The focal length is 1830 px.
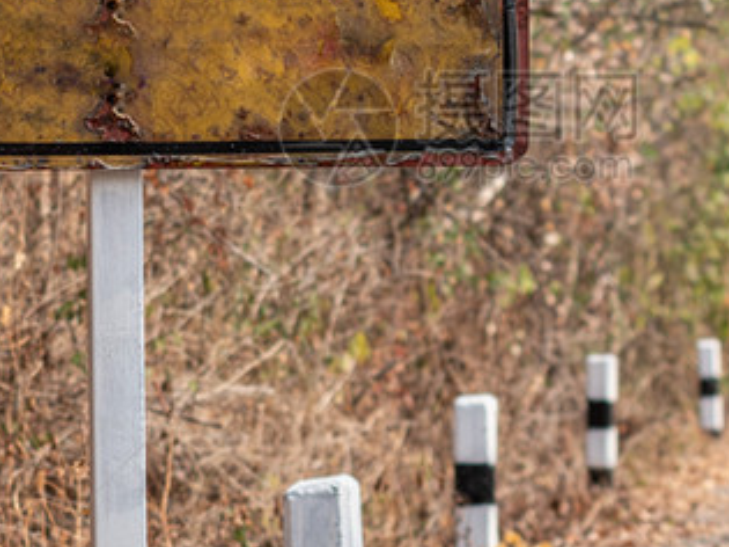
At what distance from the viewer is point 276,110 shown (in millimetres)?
3355

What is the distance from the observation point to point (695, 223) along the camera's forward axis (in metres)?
14.0

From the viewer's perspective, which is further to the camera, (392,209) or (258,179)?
(392,209)

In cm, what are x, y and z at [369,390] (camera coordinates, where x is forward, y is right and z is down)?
(806, 2, 51)

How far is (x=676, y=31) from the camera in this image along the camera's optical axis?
11644 mm

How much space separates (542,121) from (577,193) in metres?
1.06

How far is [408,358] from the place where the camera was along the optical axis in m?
8.49

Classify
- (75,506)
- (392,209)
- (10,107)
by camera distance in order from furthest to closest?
(392,209), (75,506), (10,107)

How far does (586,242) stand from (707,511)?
206 centimetres

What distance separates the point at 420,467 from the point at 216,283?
5.02 feet

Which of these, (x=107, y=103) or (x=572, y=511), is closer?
(x=107, y=103)

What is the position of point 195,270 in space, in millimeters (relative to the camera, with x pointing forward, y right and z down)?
(7056, -644, -16)

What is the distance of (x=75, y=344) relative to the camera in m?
6.11

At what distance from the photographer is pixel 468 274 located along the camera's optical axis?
9.57m

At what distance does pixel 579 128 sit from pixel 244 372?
4645 millimetres

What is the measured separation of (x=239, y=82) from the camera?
11.0ft

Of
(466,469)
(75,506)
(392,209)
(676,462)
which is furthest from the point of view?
(676,462)

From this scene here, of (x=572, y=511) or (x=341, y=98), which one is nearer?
(x=341, y=98)

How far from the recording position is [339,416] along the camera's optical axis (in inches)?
290

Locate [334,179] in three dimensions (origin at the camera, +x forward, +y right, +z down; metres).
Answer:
(7.85, -0.13, -0.40)

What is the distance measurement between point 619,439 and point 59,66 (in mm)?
8682

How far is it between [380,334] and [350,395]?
23.4 inches

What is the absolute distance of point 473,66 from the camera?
339cm
